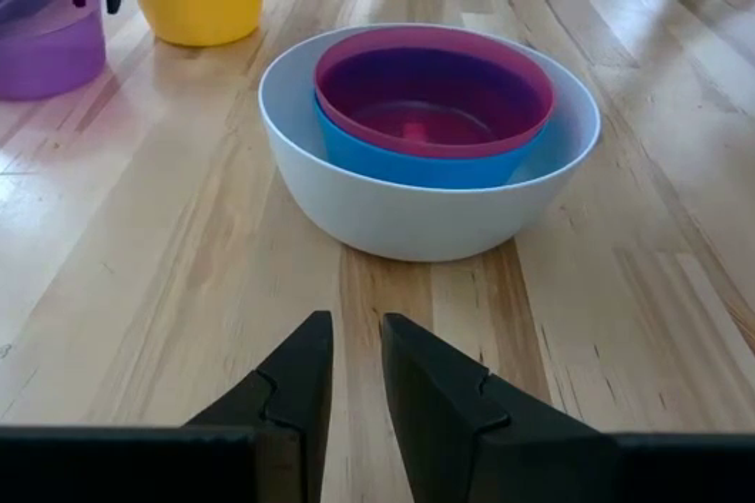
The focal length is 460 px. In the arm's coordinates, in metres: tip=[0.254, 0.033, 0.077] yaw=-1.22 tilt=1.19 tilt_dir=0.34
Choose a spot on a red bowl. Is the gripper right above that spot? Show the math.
Red bowl: pixel (426, 90)
Spot straight below the gripper: (348, 476)
Offset right in the image ≈ 0.057 m
Offset up in the image ≈ 0.212 m
Image right, in the arm's axes = (cos(yaw), sin(yaw)) = (cos(-1.22), sin(-1.22)) = (0.344, -0.939)
Image up, in the arm's axes = (-sin(yaw), cos(yaw)) = (0.939, 0.344)
Move = offset right × image right + offset up × image up = 0.057 × (0.344, -0.939) + 0.212 × (0.939, 0.344) = (0.219, 0.019) m
New position = tip + move = (0.254, 0.033) + (0.219, 0.019) = (0.473, 0.052) m
Length of the move = √(0.219² + 0.019²) = 0.220 m
Lined up (within 0.02 m)? 0.220 ≥ 0.02, so no
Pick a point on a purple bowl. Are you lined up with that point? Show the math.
Purple bowl: pixel (22, 44)
Spot straight below the gripper: (348, 476)
Offset right in the image ≈ -0.206 m
Offset up in the image ≈ 0.253 m
Image right, in the arm's axes = (cos(yaw), sin(yaw)) = (cos(-1.22), sin(-1.22)) = (0.344, -0.939)
Image up, in the arm's axes = (-sin(yaw), cos(yaw)) = (0.939, 0.344)
Move = offset right × image right + offset up × image up = -0.206 × (0.344, -0.939) + 0.253 × (0.939, 0.344) = (0.167, 0.280) m
New position = tip + move = (0.254, 0.033) + (0.167, 0.280) = (0.421, 0.313) m
Length of the move = √(0.167² + 0.280²) = 0.326 m
Lined up (within 0.02 m)? 0.326 ≥ 0.02, so no
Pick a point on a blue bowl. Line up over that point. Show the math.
Blue bowl: pixel (436, 173)
Spot straight below the gripper: (348, 476)
Offset right in the image ≈ 0.040 m
Offset up in the image ≈ 0.101 m
Image right, in the arm's axes = (cos(yaw), sin(yaw)) = (cos(-1.22), sin(-1.22)) = (0.344, -0.939)
Image up, in the arm's axes = (-sin(yaw), cos(yaw)) = (0.939, 0.344)
Move = offset right × image right + offset up × image up = 0.040 × (0.344, -0.939) + 0.101 × (0.939, 0.344) = (0.109, -0.003) m
New position = tip + move = (0.254, 0.033) + (0.109, -0.003) = (0.363, 0.030) m
Length of the move = √(0.109² + (-0.003)²) = 0.109 m
Already lined up (within 0.02 m)? 0.109 ≥ 0.02, so no
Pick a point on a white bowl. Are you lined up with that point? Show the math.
White bowl: pixel (398, 221)
Spot straight below the gripper: (348, 476)
Offset right in the image ≈ 0.023 m
Offset up in the image ≈ 0.084 m
Image right, in the arm's axes = (cos(yaw), sin(yaw)) = (cos(-1.22), sin(-1.22)) = (0.344, -0.939)
Image up, in the arm's axes = (-sin(yaw), cos(yaw)) = (0.939, 0.344)
Move = offset right × image right + offset up × image up = 0.023 × (0.344, -0.939) + 0.084 × (0.939, 0.344) = (0.087, 0.007) m
New position = tip + move = (0.254, 0.033) + (0.087, 0.007) = (0.341, 0.040) m
Length of the move = √(0.087² + 0.007²) = 0.087 m
Lined up (within 0.02 m)? 0.087 ≥ 0.02, so no
